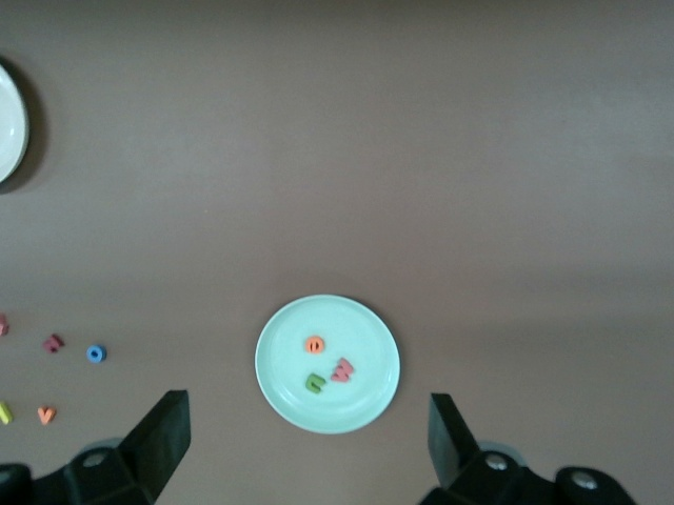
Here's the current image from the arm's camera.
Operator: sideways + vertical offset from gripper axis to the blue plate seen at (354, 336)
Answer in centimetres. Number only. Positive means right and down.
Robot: (3.5, 9.9)
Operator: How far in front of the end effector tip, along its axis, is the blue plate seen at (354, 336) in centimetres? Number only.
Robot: 39.0
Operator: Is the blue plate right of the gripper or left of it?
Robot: right
